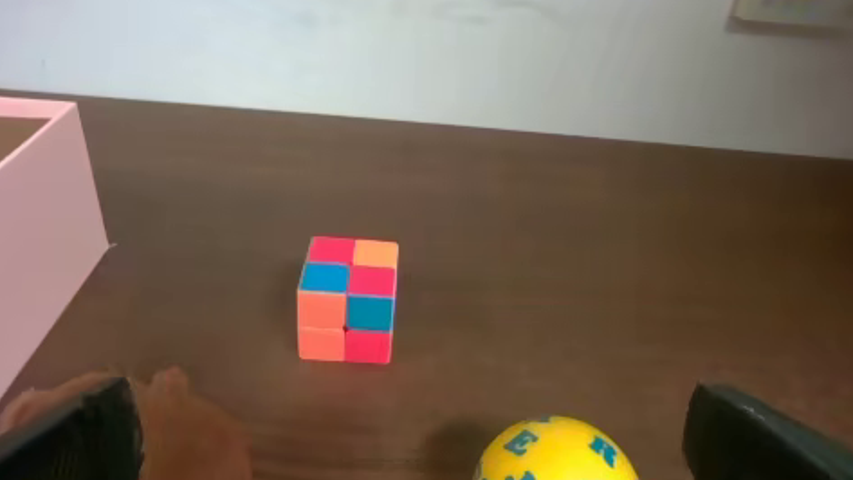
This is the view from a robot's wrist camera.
Taking the yellow letter ball as the fixed target, in which direction, right or left, must the colour cube at [347, 289] travel within the frame?
Right
is the yellow letter ball farther from the camera than the colour cube at [347, 289] or closer? one word please
Closer
In the image, to move the yellow letter ball to the colour cube at [347, 289], is the direction down or up?
Up
